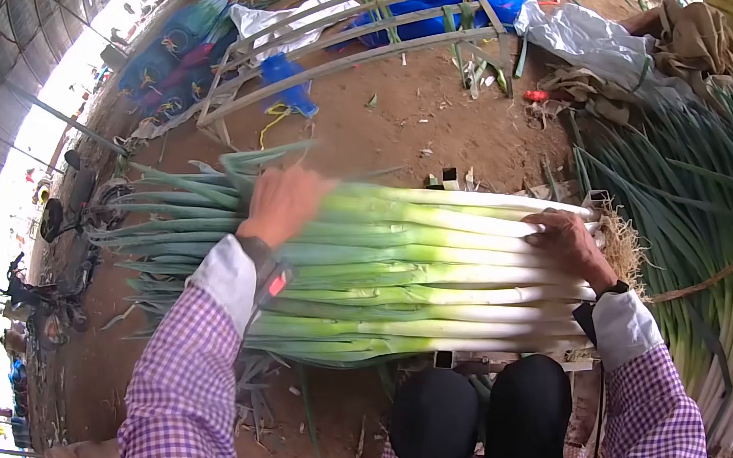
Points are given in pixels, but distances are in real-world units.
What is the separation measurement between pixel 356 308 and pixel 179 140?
215.3cm

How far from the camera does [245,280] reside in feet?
1.070

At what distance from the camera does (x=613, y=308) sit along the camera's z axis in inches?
11.59

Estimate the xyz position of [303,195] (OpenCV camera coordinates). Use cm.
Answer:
(-8.7, -4.6, 43.1)

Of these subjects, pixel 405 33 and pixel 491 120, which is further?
pixel 405 33

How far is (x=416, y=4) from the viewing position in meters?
1.158

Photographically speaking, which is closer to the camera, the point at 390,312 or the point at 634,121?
the point at 390,312

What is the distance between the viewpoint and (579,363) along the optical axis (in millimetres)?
500

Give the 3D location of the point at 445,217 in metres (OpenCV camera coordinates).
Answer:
(0.115, -0.017, 0.450)

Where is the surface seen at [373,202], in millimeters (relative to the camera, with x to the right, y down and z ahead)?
(10, -38, 450)

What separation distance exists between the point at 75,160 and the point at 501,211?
226.9 cm

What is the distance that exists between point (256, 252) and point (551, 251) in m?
0.405

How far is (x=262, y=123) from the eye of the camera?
4.812 feet

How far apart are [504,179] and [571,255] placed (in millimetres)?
596

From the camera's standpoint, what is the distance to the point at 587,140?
0.852m

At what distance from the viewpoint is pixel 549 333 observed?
39.0 centimetres

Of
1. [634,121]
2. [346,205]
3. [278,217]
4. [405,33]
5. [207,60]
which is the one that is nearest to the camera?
[278,217]

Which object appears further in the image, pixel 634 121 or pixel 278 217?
pixel 634 121

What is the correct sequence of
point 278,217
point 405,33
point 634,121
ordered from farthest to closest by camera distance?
1. point 405,33
2. point 634,121
3. point 278,217

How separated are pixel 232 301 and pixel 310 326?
0.522ft

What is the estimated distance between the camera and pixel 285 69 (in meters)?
1.174

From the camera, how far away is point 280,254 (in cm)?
41.5

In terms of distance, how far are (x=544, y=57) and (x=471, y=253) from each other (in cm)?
117.2
